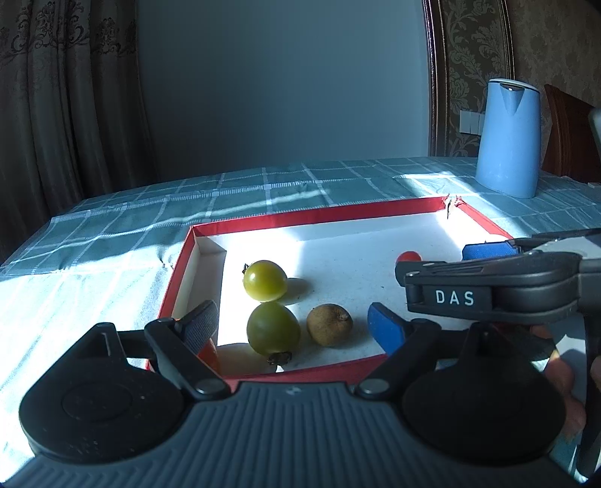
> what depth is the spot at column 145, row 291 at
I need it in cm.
24.2
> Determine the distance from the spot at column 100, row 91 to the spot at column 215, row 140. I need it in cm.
57.6
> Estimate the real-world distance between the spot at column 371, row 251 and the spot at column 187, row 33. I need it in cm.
123.1
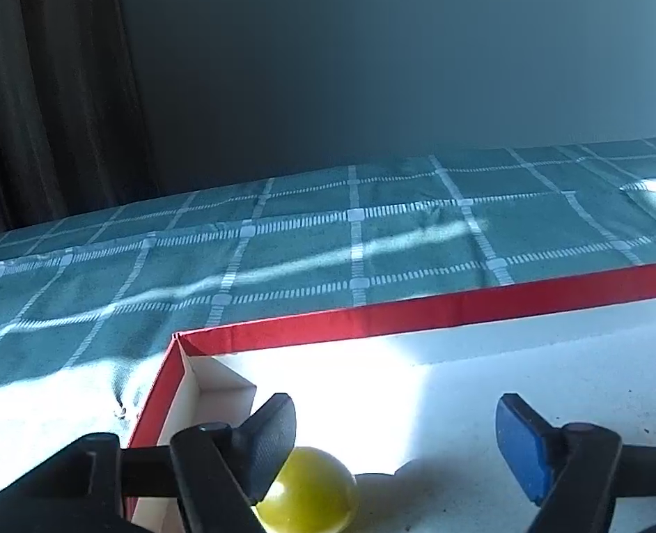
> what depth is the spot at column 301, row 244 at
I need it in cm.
39.8
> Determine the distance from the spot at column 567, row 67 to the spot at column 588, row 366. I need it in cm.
89.9
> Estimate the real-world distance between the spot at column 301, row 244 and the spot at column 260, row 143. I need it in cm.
84.0
